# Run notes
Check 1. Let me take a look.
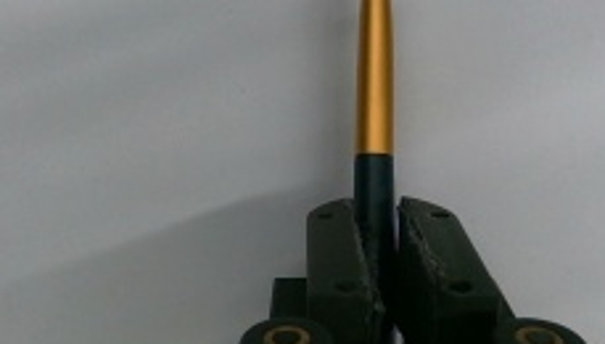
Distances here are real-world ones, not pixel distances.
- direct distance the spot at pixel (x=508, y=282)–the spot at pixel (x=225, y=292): 0.059 metres.
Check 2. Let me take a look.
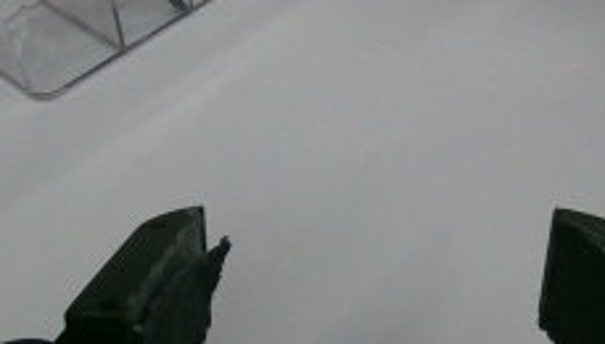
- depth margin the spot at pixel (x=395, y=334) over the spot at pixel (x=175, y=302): 0.099 metres.
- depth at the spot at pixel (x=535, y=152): 0.235 metres.
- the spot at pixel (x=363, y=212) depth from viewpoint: 0.211 metres.
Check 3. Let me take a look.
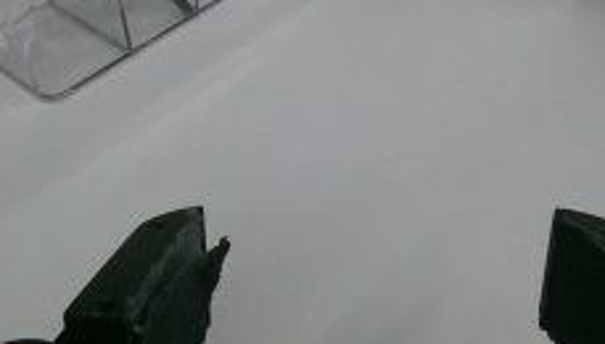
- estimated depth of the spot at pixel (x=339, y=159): 0.229 metres.
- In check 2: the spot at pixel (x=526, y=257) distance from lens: 0.201 metres.
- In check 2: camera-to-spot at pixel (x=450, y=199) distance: 0.217 metres.
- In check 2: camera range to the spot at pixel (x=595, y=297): 0.083 metres.
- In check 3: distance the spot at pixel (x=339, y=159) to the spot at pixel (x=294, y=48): 0.071 metres.
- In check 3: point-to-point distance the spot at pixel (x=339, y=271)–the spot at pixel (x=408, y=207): 0.040 metres.
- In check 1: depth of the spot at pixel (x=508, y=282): 0.118 metres.
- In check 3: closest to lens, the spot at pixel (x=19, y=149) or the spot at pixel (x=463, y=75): The spot at pixel (x=19, y=149).
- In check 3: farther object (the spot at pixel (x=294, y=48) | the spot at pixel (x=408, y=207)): The spot at pixel (x=294, y=48).
